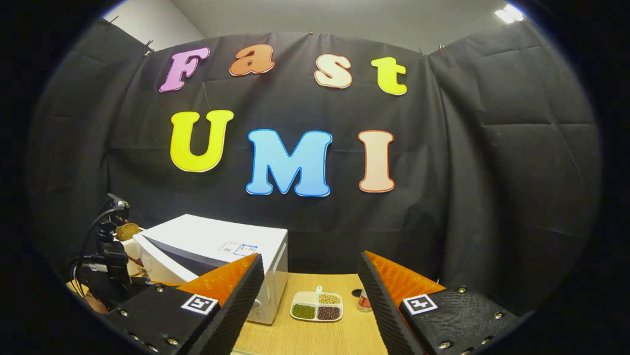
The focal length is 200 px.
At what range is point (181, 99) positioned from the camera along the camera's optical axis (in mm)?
701

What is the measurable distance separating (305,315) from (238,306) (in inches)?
19.61

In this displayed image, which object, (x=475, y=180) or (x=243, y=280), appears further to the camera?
(x=475, y=180)

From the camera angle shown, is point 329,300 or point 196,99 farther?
point 196,99

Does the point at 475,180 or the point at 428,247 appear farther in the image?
the point at 428,247

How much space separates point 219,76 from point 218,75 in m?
0.013

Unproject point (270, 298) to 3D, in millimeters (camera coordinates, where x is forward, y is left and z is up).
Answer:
(358, 102, -320)

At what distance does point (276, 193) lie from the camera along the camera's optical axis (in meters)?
0.751

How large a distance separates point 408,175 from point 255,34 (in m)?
1.162

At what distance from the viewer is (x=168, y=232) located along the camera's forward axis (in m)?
0.411

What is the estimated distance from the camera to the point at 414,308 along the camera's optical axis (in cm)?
5.9

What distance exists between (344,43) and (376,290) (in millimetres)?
1148

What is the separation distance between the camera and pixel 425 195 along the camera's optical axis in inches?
28.98

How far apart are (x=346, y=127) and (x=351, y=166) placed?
0.605 ft

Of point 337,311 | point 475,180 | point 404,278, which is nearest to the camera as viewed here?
point 404,278

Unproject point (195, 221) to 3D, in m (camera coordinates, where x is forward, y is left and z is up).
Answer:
(0.546, 0.401, -0.169)

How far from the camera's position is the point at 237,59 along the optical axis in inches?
29.11

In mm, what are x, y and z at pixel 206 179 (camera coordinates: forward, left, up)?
(727, 462, -8)

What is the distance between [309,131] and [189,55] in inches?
34.24

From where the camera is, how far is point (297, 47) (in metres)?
0.777

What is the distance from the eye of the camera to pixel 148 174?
0.681 m

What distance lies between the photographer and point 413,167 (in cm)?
77.0

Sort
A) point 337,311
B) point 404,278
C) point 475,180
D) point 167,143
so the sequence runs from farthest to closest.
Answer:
1. point 167,143
2. point 475,180
3. point 337,311
4. point 404,278
